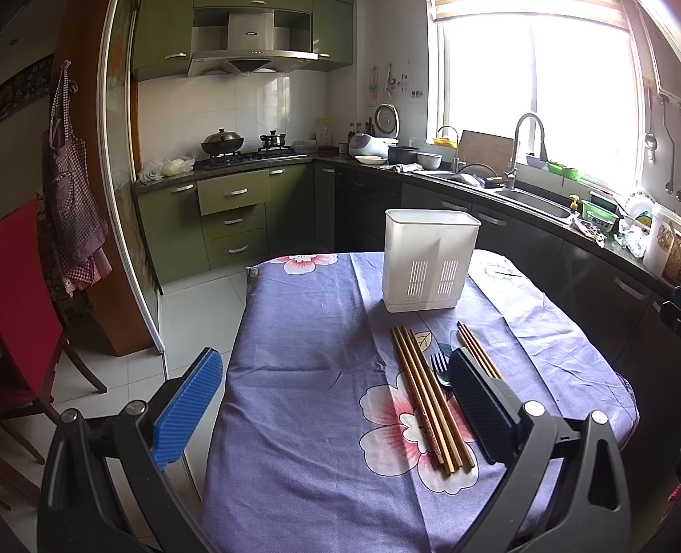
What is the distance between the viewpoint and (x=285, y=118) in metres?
2.145

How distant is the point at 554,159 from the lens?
1.086 m

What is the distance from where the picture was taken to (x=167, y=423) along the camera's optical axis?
64 mm

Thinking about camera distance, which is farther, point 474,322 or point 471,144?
point 471,144

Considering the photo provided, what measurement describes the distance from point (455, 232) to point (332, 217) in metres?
1.605

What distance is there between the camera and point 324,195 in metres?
1.919

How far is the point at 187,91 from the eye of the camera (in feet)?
5.079

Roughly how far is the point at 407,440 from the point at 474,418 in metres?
0.213

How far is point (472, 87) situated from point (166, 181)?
2077 mm

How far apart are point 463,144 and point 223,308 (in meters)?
1.829

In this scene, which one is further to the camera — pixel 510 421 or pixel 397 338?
pixel 397 338

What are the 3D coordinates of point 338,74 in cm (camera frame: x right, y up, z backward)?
(-1.0, 185.9, -202.1)

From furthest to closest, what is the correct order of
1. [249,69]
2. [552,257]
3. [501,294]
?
[249,69], [552,257], [501,294]

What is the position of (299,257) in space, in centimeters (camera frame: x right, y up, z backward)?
(-9.4, 4.3, -62.5)

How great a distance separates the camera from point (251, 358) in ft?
1.161

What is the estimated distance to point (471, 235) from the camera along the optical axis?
382 mm

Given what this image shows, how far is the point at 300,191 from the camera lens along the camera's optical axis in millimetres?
1948

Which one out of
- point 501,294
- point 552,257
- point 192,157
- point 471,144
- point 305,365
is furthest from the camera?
point 192,157

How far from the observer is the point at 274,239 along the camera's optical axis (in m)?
2.037

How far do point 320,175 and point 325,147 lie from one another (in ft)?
2.289

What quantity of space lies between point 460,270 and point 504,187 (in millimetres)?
1105

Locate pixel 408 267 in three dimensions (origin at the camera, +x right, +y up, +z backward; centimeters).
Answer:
(10.2, 1.4, -40.3)

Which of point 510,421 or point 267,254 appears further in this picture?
point 267,254
